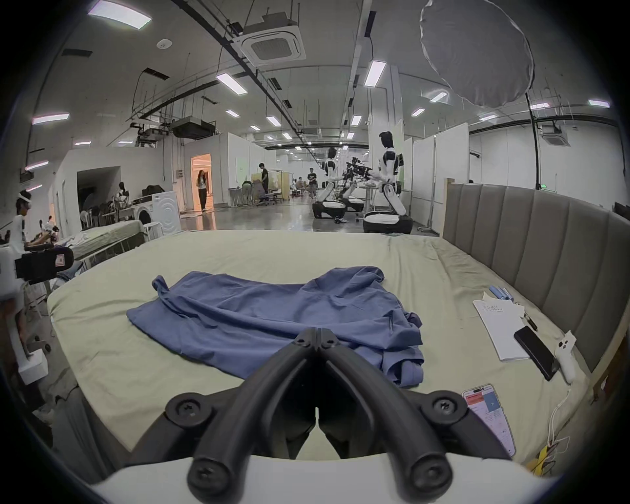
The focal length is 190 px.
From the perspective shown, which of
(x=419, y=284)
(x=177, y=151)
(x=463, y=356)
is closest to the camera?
(x=463, y=356)

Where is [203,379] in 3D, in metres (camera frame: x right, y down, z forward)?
(-0.174, 0.199, 0.214)

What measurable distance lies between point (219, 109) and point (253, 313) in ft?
32.995

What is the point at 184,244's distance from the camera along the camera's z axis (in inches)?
34.94

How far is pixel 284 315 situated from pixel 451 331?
360mm

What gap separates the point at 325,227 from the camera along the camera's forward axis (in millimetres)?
3371

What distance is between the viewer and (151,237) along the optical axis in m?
1.887

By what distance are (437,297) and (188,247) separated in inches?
42.81

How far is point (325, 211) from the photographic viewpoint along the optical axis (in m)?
3.906

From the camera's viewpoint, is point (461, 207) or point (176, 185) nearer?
point (461, 207)

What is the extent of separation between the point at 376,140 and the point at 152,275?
21.322ft

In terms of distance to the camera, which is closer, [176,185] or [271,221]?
[271,221]

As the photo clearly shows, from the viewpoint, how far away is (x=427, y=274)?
551 millimetres

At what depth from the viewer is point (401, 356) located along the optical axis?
0.796 feet

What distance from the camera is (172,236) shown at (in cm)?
108.2

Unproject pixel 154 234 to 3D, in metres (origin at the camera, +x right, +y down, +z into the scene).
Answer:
(-2.194, -0.249, 1.925)

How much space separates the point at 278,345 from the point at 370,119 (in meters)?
6.751

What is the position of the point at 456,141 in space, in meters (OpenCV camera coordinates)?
(2.034, -1.586, 1.850)

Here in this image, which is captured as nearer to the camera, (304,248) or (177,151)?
(304,248)

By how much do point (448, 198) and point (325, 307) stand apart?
3.322 feet

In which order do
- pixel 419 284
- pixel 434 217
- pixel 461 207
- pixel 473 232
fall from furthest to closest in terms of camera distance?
pixel 434 217
pixel 461 207
pixel 473 232
pixel 419 284

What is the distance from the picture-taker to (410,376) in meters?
0.216

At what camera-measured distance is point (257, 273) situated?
580 millimetres
